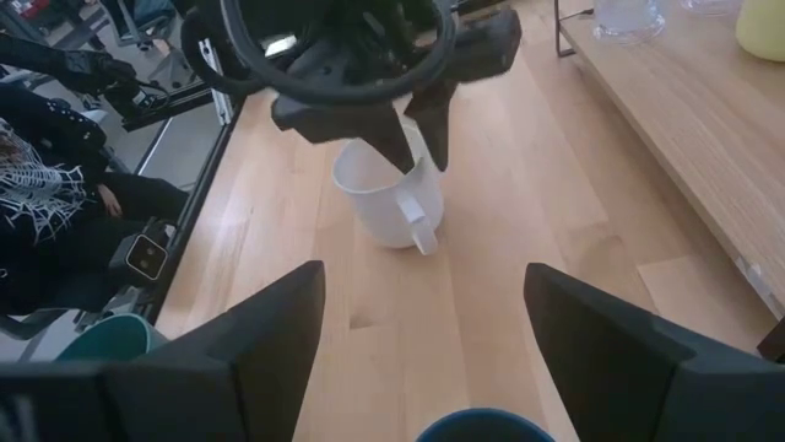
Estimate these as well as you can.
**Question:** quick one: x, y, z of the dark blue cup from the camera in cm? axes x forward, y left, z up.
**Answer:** (17.9, -3.8, -9.3)

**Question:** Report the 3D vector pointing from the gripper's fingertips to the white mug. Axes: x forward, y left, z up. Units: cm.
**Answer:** (22.0, 0.5, 3.5)

